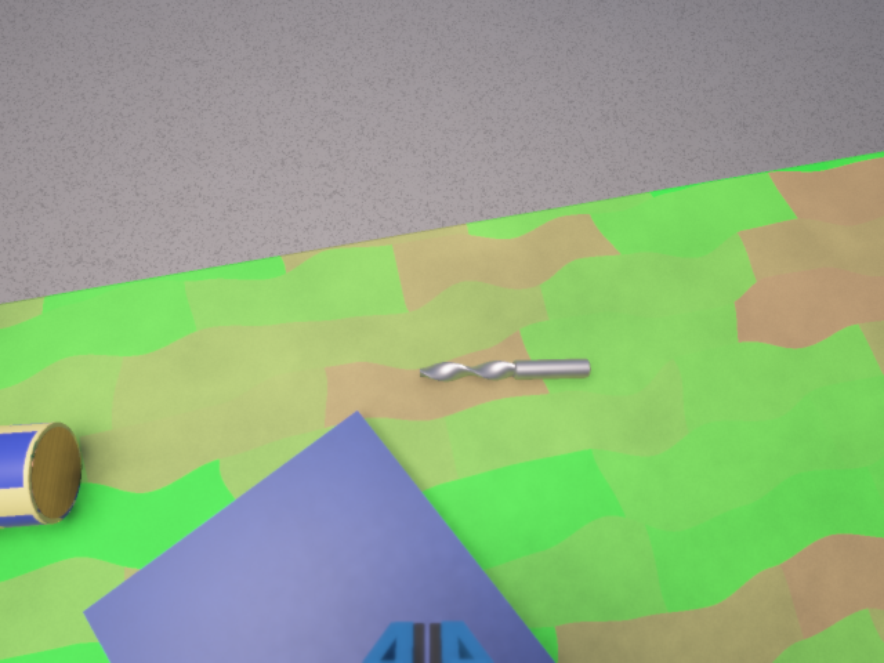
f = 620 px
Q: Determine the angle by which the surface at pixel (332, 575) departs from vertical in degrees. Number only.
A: 90
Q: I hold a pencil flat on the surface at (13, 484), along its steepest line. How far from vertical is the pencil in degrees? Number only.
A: 67
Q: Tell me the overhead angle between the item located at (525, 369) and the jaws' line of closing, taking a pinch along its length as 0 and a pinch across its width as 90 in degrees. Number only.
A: 2
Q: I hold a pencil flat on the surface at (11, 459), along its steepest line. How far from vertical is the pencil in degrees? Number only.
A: 87
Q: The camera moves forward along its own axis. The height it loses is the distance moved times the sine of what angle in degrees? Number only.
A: 65
